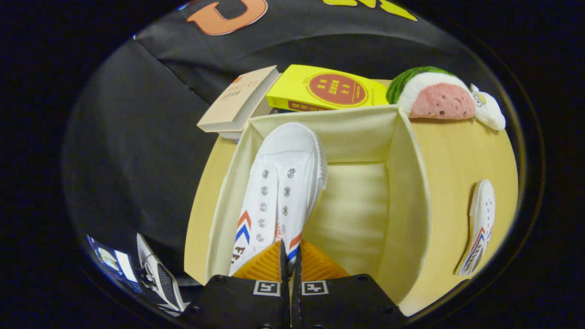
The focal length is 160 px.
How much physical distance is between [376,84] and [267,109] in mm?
277

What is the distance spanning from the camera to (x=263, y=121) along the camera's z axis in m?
0.183

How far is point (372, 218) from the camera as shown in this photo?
0.209 metres

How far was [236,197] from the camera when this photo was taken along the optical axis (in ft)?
0.557

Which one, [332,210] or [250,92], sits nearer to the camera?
[332,210]

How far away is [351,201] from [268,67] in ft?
1.508

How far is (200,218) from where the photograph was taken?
341mm

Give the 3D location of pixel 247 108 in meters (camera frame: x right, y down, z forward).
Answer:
(-0.098, -0.141, 0.312)

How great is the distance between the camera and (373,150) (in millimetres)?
215

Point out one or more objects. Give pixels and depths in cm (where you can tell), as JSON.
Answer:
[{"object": "watermelon plush", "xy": [435, 94]}, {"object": "beige book", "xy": [239, 98], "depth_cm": 32.6}, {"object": "small white toy", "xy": [487, 110]}, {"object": "open cream storage box", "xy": [406, 197]}, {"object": "yellow book", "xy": [328, 88], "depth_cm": 28.4}, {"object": "yellow round table", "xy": [464, 158]}]

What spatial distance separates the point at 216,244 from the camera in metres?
0.132

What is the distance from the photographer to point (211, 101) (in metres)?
0.659

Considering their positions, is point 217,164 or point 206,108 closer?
point 217,164

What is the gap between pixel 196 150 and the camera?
67.7 centimetres

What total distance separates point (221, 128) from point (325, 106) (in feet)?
0.783

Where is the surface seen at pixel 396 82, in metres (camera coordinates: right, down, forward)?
(0.221, -0.207, 0.230)

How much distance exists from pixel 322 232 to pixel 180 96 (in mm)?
848

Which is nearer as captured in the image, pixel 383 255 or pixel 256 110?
pixel 383 255
